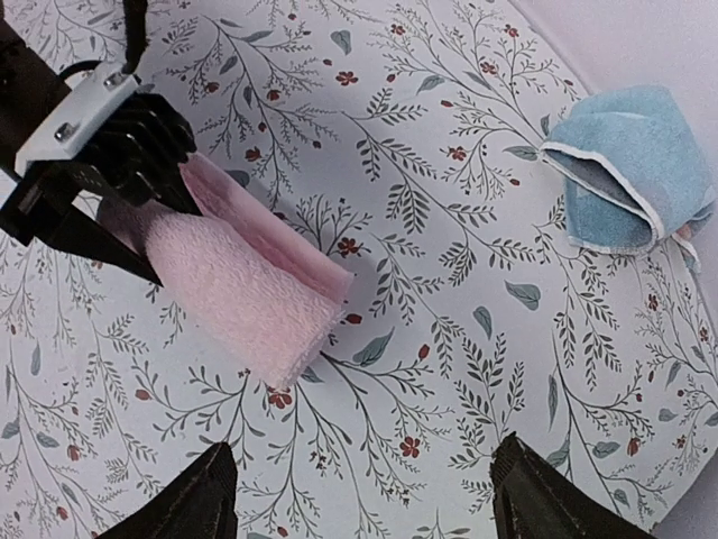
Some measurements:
Prompt: If the image centre were the origin and the x-axis pointed right, would the light blue towel near x=629, y=157's x value be negative or positive?
Response: Positive.

Prompt: Once the photo is flipped left to right, which side of the frame holds the light blue towel near x=629, y=157, right or left?
Response: Left.

